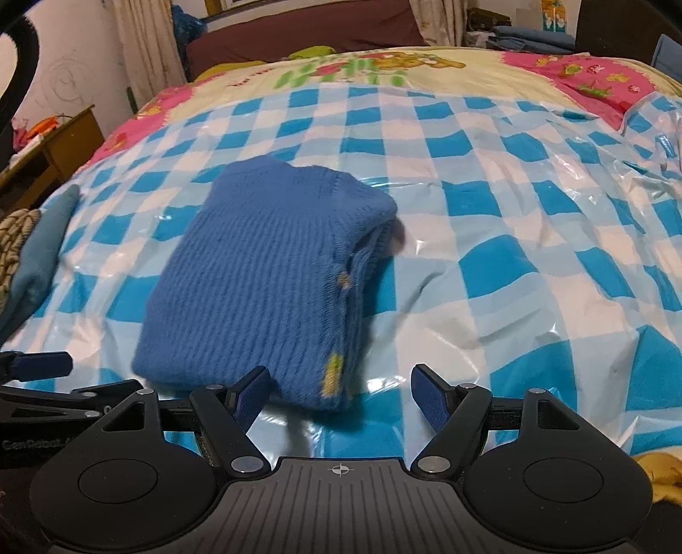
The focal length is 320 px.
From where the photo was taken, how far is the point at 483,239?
25.0 cm

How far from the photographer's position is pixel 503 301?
0.609 ft

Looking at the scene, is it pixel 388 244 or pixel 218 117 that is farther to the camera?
pixel 218 117

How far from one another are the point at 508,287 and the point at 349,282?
105mm

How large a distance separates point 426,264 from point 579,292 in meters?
0.120

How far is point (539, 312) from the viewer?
16.0 cm

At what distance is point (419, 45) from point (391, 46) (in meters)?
0.183

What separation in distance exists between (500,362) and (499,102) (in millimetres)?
548

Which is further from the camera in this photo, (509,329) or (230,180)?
(230,180)

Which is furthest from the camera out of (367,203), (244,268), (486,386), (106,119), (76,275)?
(106,119)

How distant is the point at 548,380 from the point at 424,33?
2130mm

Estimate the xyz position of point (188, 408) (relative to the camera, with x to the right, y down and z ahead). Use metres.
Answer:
(-0.045, 0.033, 0.081)

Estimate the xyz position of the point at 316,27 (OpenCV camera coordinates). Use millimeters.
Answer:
(-161, -1713, 1506)

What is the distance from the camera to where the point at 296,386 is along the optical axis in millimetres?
158

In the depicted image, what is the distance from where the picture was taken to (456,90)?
53.4 centimetres

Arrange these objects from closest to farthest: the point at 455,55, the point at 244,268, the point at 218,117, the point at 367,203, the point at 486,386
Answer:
the point at 486,386
the point at 244,268
the point at 367,203
the point at 218,117
the point at 455,55

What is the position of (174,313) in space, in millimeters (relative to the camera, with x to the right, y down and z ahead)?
(-115, 13, 197)

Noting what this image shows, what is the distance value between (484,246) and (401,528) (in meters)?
0.230

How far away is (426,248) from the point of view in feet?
0.827

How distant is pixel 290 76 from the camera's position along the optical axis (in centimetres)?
75.2

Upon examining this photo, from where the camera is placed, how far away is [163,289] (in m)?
0.211

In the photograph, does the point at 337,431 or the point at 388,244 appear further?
the point at 388,244

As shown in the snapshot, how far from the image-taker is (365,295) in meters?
0.226
